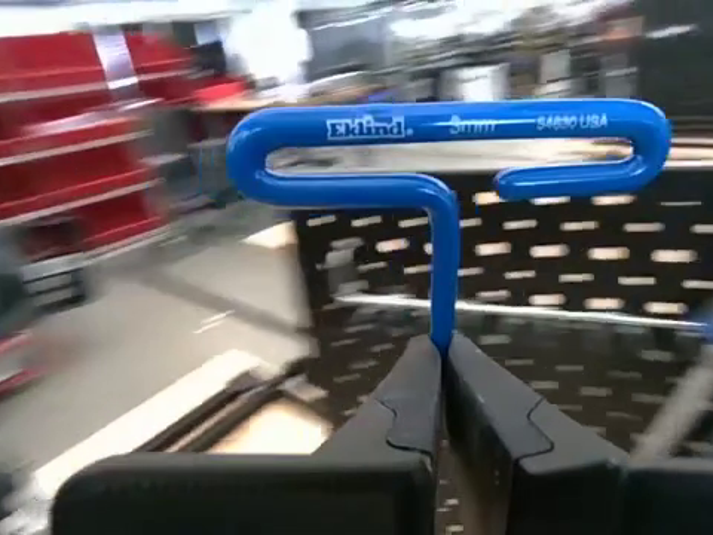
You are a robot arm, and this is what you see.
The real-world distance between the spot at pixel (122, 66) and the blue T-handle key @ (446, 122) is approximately 3.79 m.
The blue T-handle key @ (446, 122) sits 0.08 m from the camera.
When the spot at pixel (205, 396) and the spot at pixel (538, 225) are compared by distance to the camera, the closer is the spot at pixel (538, 225).
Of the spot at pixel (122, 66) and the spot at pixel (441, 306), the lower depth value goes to the spot at pixel (441, 306).
